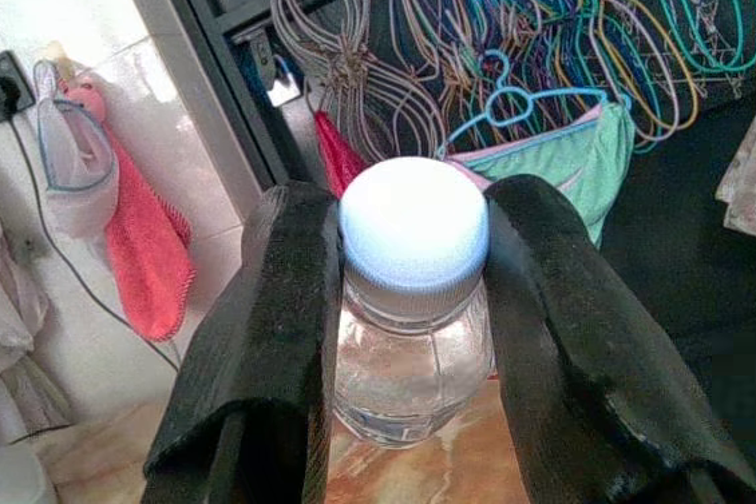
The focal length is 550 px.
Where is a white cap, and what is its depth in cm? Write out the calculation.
Location: (412, 213)
Opposite edges: (413, 158), (413, 321)
Apparent size = 321 - 158 = 163 px
Actual size ~ 2.9 cm
Distance from the camera = focal length * actual size / apparent size = 550 * 2.9 / 163 = 9.8 cm
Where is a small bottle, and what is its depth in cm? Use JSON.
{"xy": [415, 353], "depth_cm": 11.2}
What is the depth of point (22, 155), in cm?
93.2
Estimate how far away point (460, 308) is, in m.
0.099
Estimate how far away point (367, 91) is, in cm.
78.0
